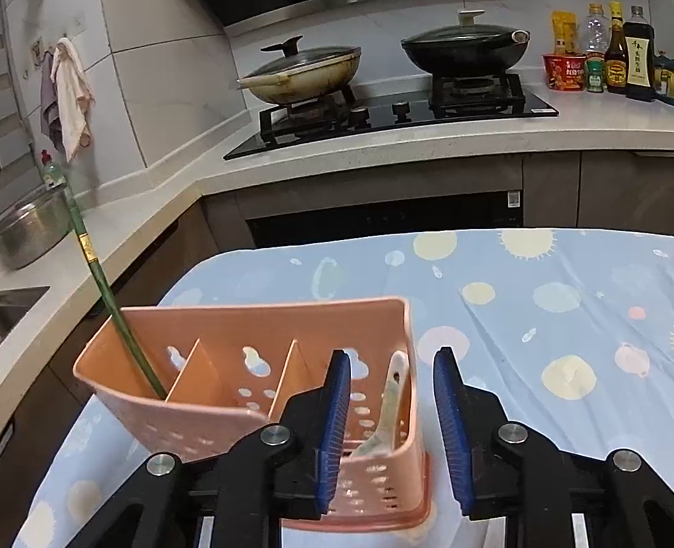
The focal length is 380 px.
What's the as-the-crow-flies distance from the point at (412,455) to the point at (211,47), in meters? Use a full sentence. distance from the point at (412,455) to the point at (211,47) is roughly 1.28 m
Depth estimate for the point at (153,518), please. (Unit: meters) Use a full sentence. Along the camera's viewing axis, the point at (153,518) is 0.05 m out.
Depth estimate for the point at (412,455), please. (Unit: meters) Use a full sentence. The distance between the lens and the point at (412,455) is 0.16 m.
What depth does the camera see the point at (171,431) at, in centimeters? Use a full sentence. From where the picture was taken, the point at (171,431) is about 17 cm away.
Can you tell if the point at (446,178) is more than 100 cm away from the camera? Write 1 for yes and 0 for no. 0
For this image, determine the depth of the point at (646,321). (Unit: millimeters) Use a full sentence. From the viewpoint of this photo, the point at (646,321) is 269 mm away.
